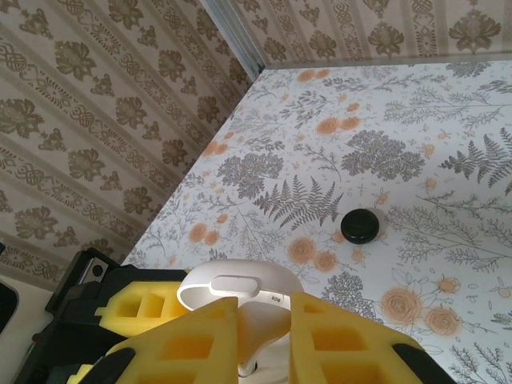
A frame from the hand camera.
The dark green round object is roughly 47mm across.
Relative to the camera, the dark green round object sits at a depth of 402mm.
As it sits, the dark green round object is 20mm tall.
